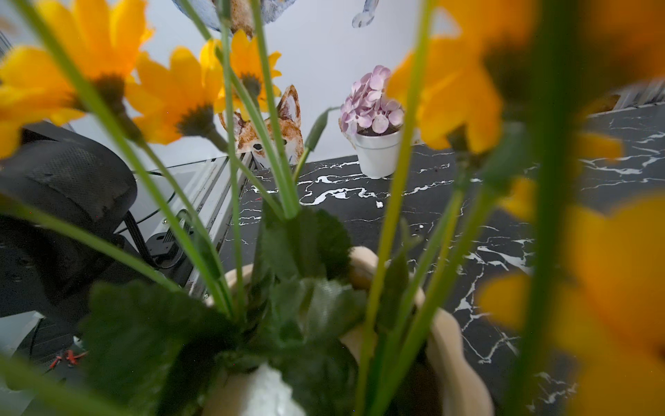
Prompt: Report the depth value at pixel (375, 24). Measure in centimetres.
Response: 35.1

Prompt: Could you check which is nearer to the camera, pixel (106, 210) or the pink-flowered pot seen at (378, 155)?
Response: pixel (106, 210)

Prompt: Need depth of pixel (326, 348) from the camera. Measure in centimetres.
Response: 7.1

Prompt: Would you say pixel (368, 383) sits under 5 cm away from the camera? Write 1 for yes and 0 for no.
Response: 0

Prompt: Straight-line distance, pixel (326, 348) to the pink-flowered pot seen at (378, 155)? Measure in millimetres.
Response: 260

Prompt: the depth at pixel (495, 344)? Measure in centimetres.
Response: 15.2

